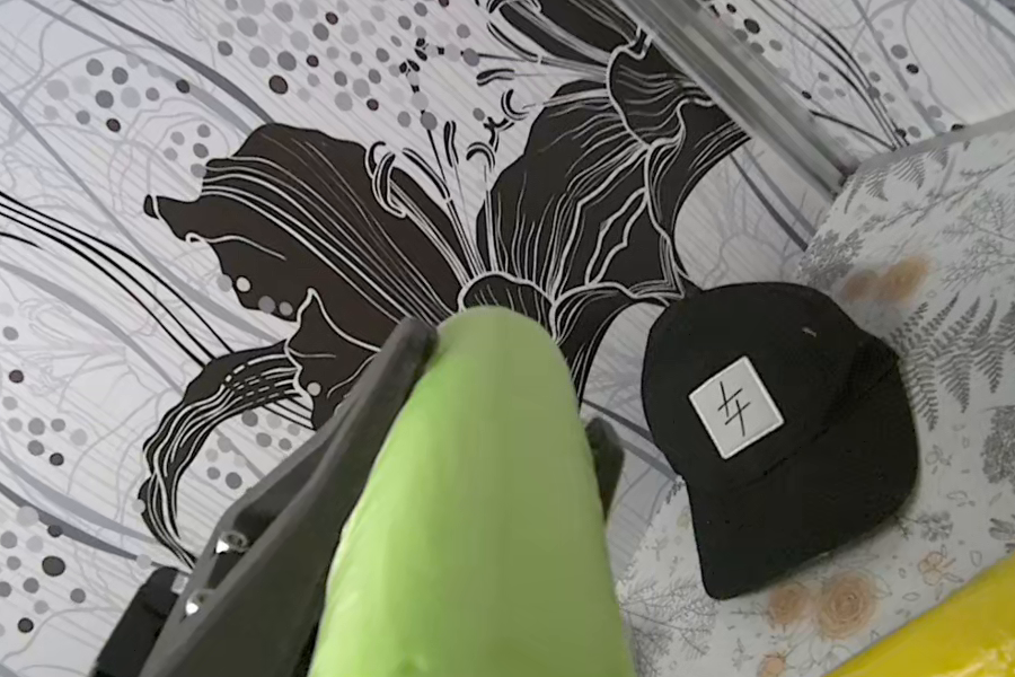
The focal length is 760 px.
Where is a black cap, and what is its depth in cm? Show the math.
Position in the image: (774, 392)
Edge pixels: (736, 286), (827, 551)
Size in the image = sqrt((827 - 736)^2 + (551 - 286)^2) = 280 px
Actual size: about 18.1 cm
Depth = focal length * actual size / size in the image = 760 * 18.1 / 280 = 49.1 cm
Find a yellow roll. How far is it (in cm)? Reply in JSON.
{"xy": [977, 660], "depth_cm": 30.5}
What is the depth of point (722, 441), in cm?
52.4
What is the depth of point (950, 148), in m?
0.582
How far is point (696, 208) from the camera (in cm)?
72.0
